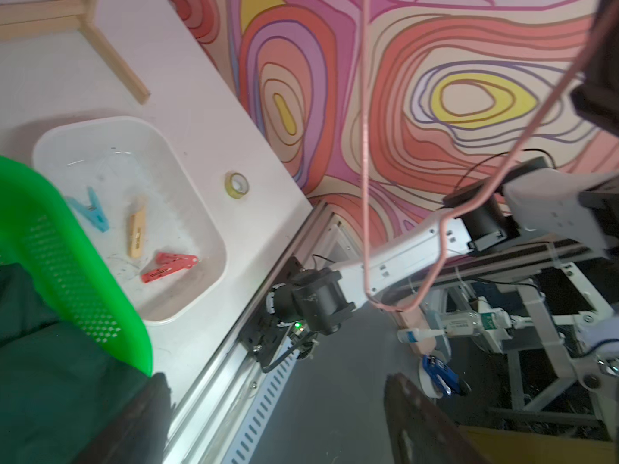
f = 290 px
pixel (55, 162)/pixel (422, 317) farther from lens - Pixel (422, 317).
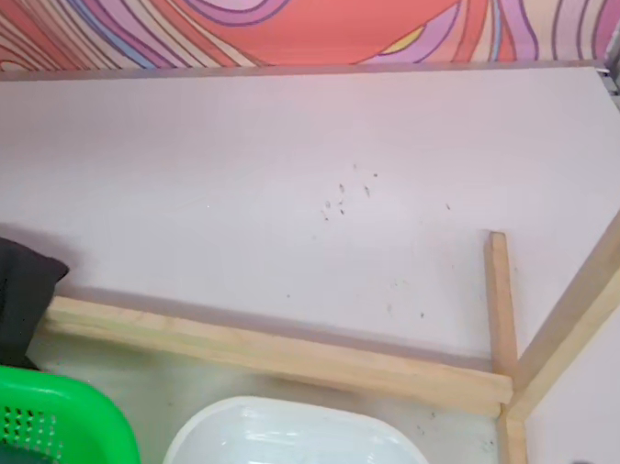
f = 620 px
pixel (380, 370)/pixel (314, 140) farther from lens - Pixel (314, 140).
